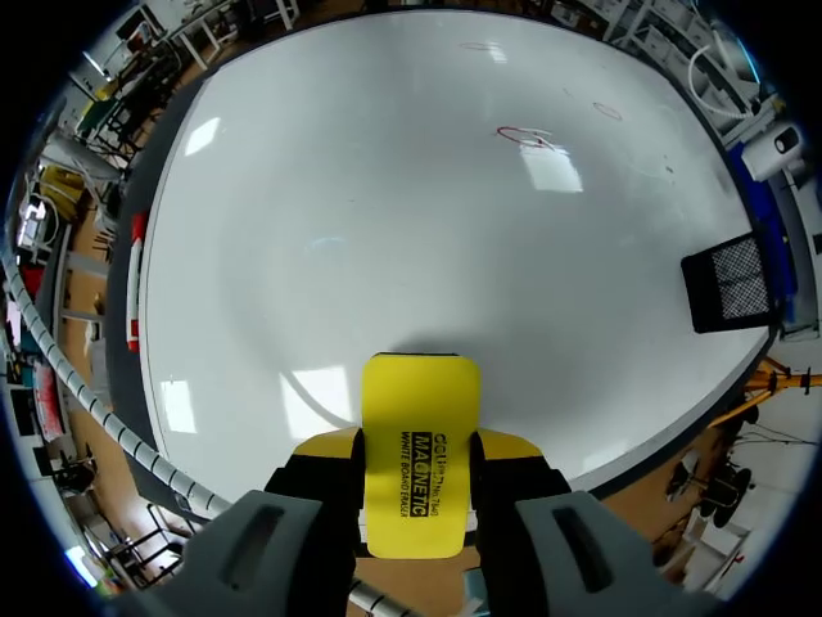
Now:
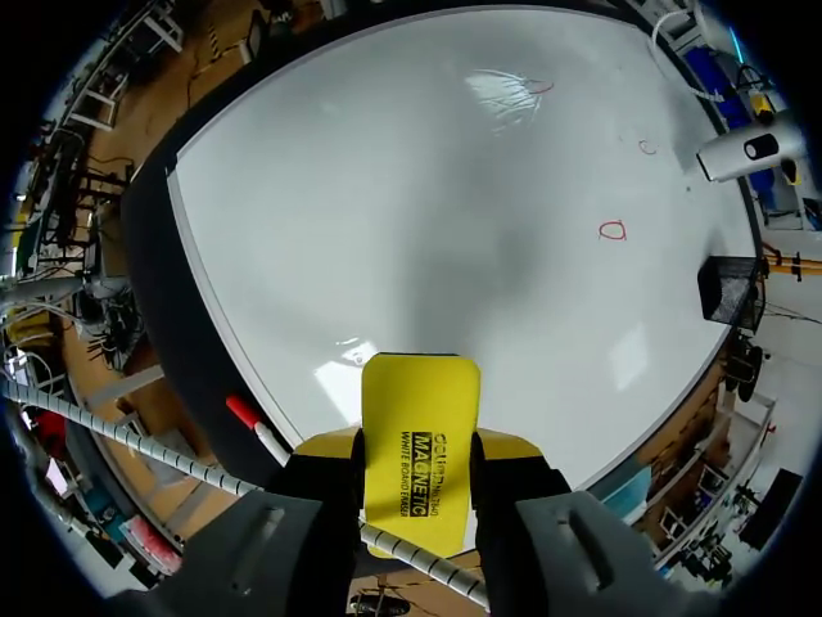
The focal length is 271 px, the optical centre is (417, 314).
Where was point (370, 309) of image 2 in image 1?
[243, 152]
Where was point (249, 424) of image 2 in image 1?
[134, 238]
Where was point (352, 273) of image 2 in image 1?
[250, 129]
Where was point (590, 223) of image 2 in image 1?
[485, 122]
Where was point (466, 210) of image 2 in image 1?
[351, 96]
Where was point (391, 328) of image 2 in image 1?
[245, 166]
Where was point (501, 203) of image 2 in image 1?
[384, 95]
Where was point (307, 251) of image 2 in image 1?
[238, 118]
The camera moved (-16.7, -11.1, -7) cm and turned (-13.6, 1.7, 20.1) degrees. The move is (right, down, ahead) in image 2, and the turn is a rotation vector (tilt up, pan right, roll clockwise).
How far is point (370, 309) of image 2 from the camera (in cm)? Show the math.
In image 1: (243, 152)
Lens distortion: too large to triangulate
Estimated depth ≈ 20.2 cm
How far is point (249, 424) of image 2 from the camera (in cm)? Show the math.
In image 1: (134, 238)
Lens distortion: too large to triangulate
Estimated depth ≈ 20.9 cm
